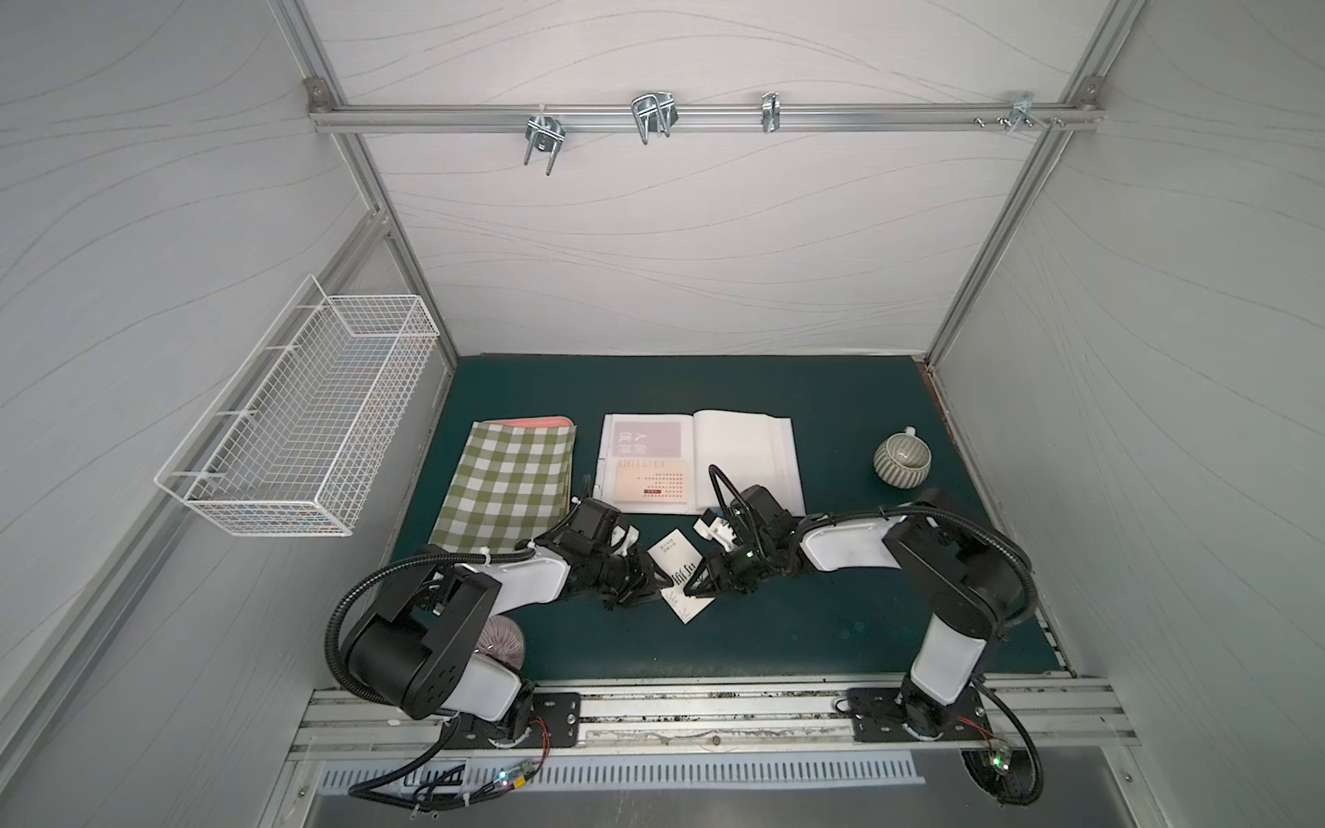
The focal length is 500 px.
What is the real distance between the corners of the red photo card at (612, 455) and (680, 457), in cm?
14.3
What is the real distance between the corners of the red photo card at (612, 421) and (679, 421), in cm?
14.6
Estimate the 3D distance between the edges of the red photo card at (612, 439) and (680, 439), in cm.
14.5
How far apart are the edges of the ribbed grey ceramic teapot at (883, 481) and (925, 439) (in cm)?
12.4
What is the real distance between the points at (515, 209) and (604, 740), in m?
0.920
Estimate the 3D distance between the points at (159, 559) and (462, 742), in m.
0.451
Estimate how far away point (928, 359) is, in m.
1.253
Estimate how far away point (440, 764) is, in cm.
73.5
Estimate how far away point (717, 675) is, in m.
0.808
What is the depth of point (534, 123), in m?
0.790
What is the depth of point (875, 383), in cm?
120.8
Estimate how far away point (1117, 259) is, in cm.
76.1
